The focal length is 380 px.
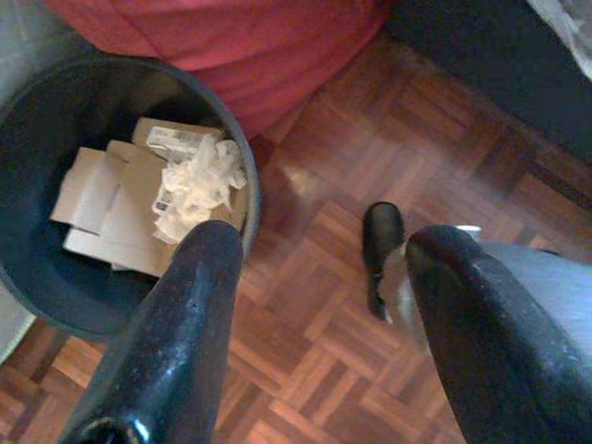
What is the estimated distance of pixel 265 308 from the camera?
2.084 feet

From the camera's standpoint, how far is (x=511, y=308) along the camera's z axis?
0.06m

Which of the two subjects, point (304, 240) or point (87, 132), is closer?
point (87, 132)

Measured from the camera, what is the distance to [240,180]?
1.463 ft

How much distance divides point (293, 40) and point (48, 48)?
0.782ft

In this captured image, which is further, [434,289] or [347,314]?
[347,314]

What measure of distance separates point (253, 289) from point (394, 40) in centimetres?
47.8

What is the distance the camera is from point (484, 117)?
617mm

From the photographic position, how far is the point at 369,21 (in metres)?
0.52

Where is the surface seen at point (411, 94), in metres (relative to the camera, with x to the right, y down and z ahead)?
(0.194, -0.212, 0.620)

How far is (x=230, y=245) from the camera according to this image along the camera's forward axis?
88mm

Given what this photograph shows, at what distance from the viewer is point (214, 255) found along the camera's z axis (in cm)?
7.9

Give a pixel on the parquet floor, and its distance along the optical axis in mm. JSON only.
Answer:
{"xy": [325, 231], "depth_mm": 630}

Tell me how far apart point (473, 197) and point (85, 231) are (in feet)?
1.90

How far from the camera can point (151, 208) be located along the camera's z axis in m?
0.48

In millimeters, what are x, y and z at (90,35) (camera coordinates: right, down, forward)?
(-170, -154, 307)

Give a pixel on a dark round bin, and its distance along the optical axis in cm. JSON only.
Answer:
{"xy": [37, 268], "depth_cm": 40.6}

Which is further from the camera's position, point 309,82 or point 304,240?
point 304,240

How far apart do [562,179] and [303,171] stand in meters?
0.44
